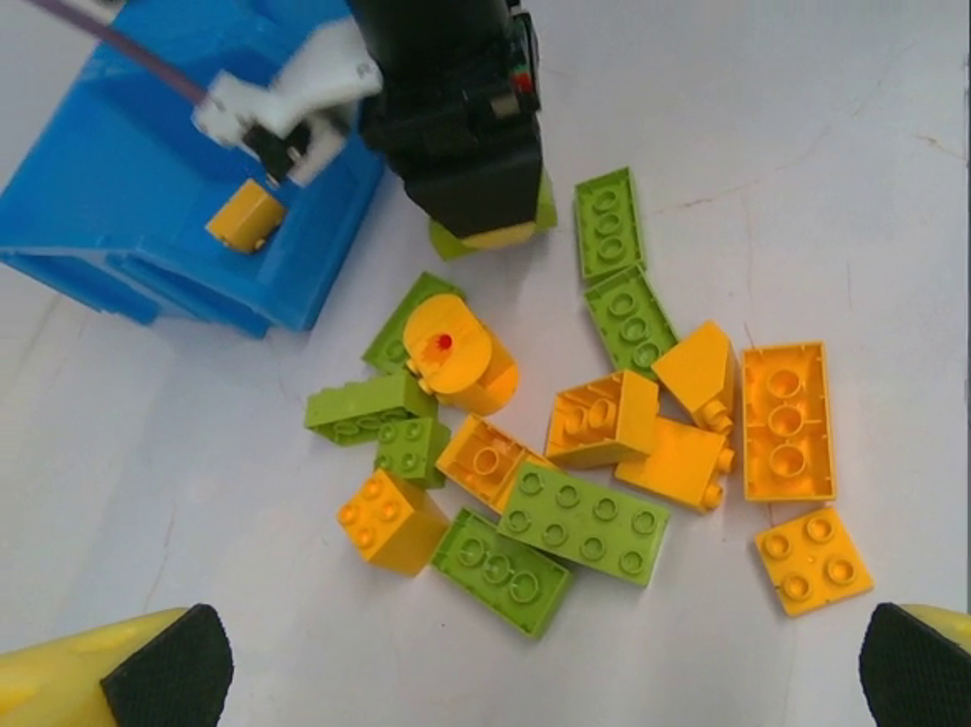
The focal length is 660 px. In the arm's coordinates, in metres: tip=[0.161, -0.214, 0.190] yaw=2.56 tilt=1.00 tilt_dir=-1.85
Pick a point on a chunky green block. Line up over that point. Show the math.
Chunky green block: pixel (588, 523)
Where the gripper would land: (749, 697)
Error right in the picture ≈ -0.048 m
Error up in the picture ≈ 0.063 m
Picture right, in the arm's axes = (cos(yaw), sin(yaw)) = (cos(2.56), sin(2.56)) = (-0.836, 0.549)
Picture up, in the arm's axes = (-sin(yaw), cos(yaw)) = (-0.549, -0.836)
Move = error right · picture right + error up · picture up = -0.048 · (-0.836, 0.549) + 0.063 · (-0.549, -0.836) = (0.006, -0.079) m
Goal = tip + move = (0.161, -0.214) + (0.006, -0.079) = (0.167, -0.293) m
Length of the move = √(0.006² + (-0.079)²) = 0.079 m
Lined up already (within 0.02 m)? 0.079 ≥ 0.02, so no
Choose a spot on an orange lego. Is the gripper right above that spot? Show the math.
Orange lego: pixel (787, 394)
Where the gripper would land: (749, 697)
Error right in the picture ≈ 0.034 m
Error up in the picture ≈ 0.106 m
Picture right, in the arm's axes = (cos(yaw), sin(yaw)) = (cos(2.56), sin(2.56)) = (-0.836, 0.549)
Picture up, in the arm's axes = (-sin(yaw), cos(yaw)) = (-0.549, -0.836)
Move = error right · picture right + error up · picture up = 0.034 · (-0.836, 0.549) + 0.106 · (-0.549, -0.836) = (-0.087, -0.070) m
Goal = tip + move = (0.161, -0.214) + (-0.087, -0.070) = (0.074, -0.284) m
Length of the move = √((-0.087)² + (-0.070)²) = 0.112 m
Lined up (within 0.02 m)? 0.112 ≥ 0.02, so no
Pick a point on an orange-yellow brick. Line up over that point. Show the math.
Orange-yellow brick: pixel (603, 419)
Where the gripper would land: (749, 697)
Error right in the picture ≈ -0.038 m
Error up in the picture ≈ 0.108 m
Picture right, in the arm's axes = (cos(yaw), sin(yaw)) = (cos(2.56), sin(2.56)) = (-0.836, 0.549)
Picture up, in the arm's axes = (-sin(yaw), cos(yaw)) = (-0.549, -0.836)
Move = error right · picture right + error up · picture up = -0.038 · (-0.836, 0.549) + 0.108 · (-0.549, -0.836) = (-0.028, -0.111) m
Goal = tip + move = (0.161, -0.214) + (-0.028, -0.111) = (0.133, -0.325) m
Length of the move = √((-0.028)² + (-0.111)²) = 0.114 m
Lined up already (within 0.02 m)? 0.114 ≥ 0.02, so no
